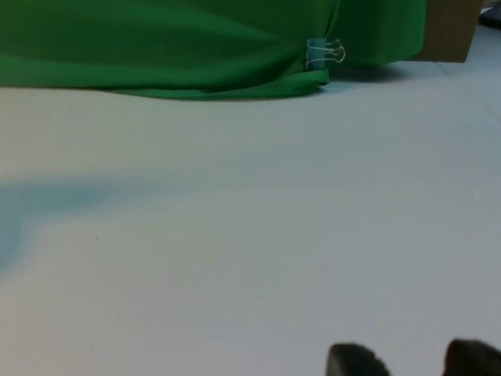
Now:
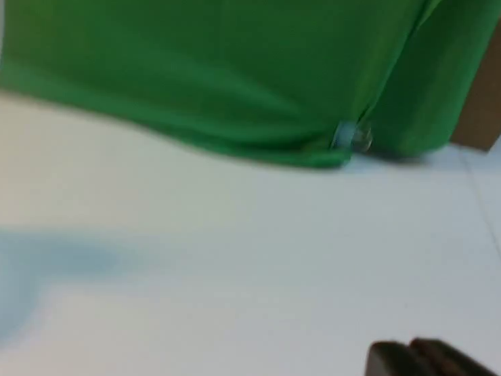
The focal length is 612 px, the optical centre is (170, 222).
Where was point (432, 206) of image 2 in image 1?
[425, 105]
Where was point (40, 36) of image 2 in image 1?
out of view
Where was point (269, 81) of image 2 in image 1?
[225, 19]
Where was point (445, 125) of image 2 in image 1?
[414, 31]
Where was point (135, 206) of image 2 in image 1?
[116, 150]
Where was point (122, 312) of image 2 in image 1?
[122, 230]
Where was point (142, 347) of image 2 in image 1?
[152, 255]
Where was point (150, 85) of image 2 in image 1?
[107, 53]
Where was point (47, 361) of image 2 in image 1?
[46, 282]
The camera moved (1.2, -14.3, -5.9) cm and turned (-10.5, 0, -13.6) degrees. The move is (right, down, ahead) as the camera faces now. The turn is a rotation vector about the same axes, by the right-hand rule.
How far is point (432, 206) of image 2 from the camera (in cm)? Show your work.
Match in image 1: (425, 105)
Lens distortion: small
Corrected for the turn = (425, 105) rotated by (10.5, 0, 13.6) degrees = (471, 52)
Parallax in y = 52 - 206 = -154 px
Pixels from centre = 52 - 222 = -170 px
Depth = (focal length · move down - pixels from centre · move ahead) / parallax = (612 · (-14.3) - (-170) · (-5.9)) / (-154) = (-8751.6 - 1003) / (-154) = -9754.6 / (-154) = 63.3 cm
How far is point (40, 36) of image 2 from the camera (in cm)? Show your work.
Match in image 1: out of view, so can't triangulate
Depth ≈ 59.5 cm
